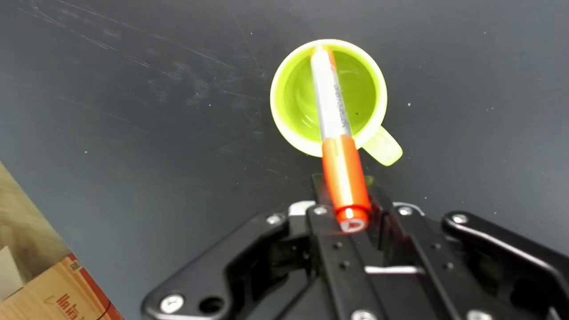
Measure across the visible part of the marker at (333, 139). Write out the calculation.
True size ≈ 1.6 cm
Endpoints: (322, 142), (351, 135)
Size in the image = √((351 − 322)² + (142 − 135)²) = 30 px
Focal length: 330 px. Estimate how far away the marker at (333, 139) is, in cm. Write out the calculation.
Depth = focal length × true size / size in the image = 330 × 1.6 / 30 = 17.6 cm
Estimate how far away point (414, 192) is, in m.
0.344
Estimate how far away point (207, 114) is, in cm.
36.4
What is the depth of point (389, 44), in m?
0.308
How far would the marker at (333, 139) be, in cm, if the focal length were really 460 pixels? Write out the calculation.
Depth = focal length × true size / size in the image = 460 × 1.6 / 30 = 24.5 cm
